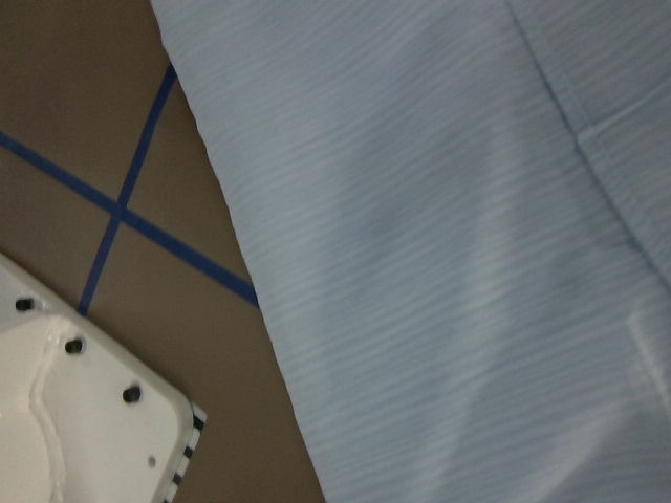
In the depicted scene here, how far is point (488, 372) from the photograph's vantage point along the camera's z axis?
230 millimetres

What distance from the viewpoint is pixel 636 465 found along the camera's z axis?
0.206 metres

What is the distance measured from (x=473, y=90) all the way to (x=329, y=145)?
80 millimetres

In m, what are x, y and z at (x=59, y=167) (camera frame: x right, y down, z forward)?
(-0.209, -0.062, 0.364)

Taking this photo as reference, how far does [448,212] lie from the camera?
241mm

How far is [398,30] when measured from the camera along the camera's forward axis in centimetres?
25.8

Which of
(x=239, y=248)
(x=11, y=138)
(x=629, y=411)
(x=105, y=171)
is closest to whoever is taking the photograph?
(x=629, y=411)

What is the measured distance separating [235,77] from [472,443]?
0.246 meters

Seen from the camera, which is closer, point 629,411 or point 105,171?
point 629,411

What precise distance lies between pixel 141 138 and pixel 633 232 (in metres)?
0.297

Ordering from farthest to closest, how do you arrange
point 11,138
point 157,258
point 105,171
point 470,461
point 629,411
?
1. point 11,138
2. point 105,171
3. point 157,258
4. point 470,461
5. point 629,411

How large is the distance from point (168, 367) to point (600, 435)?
24.7 centimetres

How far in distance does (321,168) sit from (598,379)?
17.2cm

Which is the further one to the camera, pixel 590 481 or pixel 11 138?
pixel 11 138

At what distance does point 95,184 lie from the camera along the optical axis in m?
0.347

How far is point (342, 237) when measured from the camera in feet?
0.873

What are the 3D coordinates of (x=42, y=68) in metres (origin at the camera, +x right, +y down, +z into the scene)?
(-0.229, -0.141, 0.375)

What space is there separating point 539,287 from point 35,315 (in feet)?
1.114

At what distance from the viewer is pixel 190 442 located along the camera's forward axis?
0.305 m

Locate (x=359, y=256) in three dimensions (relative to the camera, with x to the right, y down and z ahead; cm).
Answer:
(1.2, 0.3, 26.2)

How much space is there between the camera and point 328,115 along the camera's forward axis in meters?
0.272

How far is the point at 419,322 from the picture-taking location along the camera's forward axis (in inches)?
9.62
